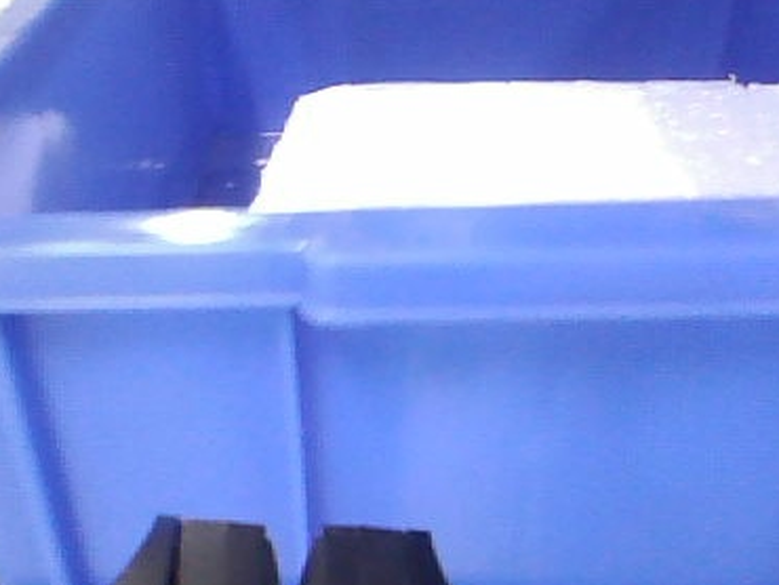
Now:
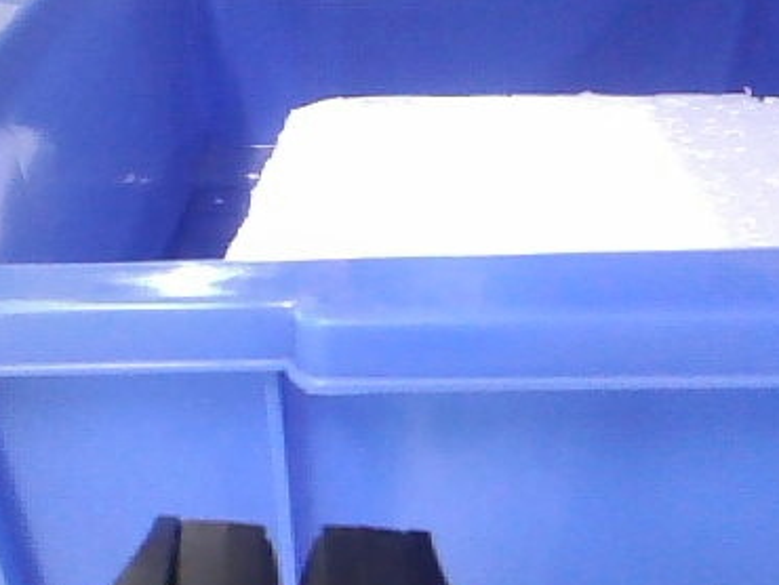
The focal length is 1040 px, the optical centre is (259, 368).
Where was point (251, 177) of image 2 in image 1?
[260, 163]
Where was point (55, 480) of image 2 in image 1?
[91, 414]
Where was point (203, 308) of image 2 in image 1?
[225, 250]
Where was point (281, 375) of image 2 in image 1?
[294, 312]
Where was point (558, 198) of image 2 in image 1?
[553, 178]
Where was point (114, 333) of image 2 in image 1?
[151, 271]
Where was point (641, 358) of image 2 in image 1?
[612, 291]
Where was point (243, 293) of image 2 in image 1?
[260, 237]
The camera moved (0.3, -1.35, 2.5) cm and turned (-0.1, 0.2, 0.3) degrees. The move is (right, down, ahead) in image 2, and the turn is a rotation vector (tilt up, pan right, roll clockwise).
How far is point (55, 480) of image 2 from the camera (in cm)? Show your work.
Same point in image 1: (91, 414)
Lens distortion: small
With the camera's turn undone = (91, 414) rotated by (0.1, -0.2, -0.3) degrees = (88, 413)
Disparity in y = 413 - 480 = -67 px
Pixels from centre = 413 - 368 = 45 px
Depth = (focal length × move down - pixels from centre × move ahead) / disparity = (1040 × (-1.35) - 45 × 2.5) / (-67) = (-1404 - 112.5) / (-67) = -1516.5 / (-67) = 22.6 cm
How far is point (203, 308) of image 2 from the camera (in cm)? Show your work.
Same point in image 1: (225, 250)
Lens distortion: small
With the camera's turn undone = (225, 250) rotated by (0.1, -0.2, -0.3) degrees = (221, 248)
Disparity in y = 248 - 308 = -60 px
Pixels from centre = 248 - 368 = -120 px
Depth = (focal length × move down - pixels from centre × move ahead) / disparity = (1040 × (-1.35) - (-120) × 2.5) / (-60) = (-1404 - (-300)) / (-60) = -1104 / (-60) = 18.4 cm
